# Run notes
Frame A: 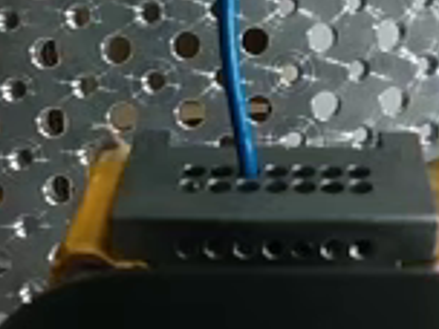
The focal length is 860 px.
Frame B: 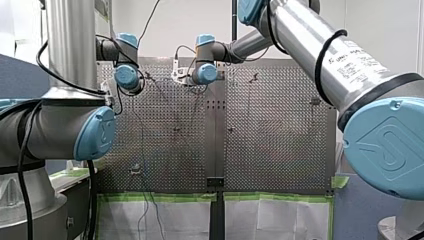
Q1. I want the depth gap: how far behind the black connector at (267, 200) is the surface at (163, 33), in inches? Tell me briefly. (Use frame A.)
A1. About 5.5 in.

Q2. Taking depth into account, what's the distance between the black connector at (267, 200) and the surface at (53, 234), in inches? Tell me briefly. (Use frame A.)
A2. About 6.2 in.

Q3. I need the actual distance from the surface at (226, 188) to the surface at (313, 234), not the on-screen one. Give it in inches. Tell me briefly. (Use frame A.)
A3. About 0.5 in.

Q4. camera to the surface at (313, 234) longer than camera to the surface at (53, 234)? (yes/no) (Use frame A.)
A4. no

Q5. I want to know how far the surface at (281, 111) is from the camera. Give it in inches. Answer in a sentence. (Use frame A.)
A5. It's 10.0 in away.

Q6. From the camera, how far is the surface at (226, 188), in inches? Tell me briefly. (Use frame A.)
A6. Roughly 4.5 in.

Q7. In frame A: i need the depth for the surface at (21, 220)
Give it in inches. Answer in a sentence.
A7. I'd say 10.2 in.

